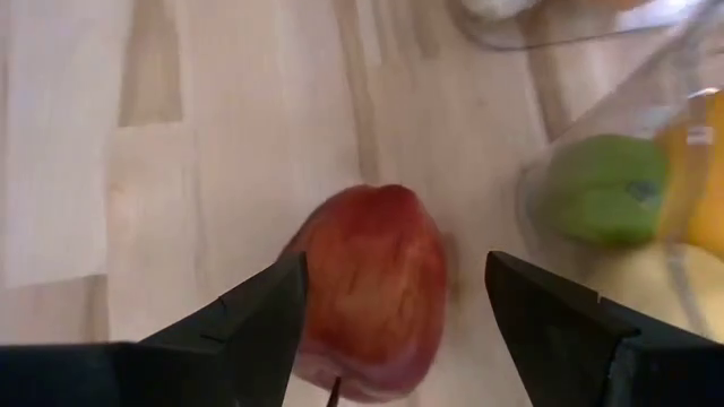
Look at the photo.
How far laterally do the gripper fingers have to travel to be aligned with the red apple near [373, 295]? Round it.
1 centimetre left
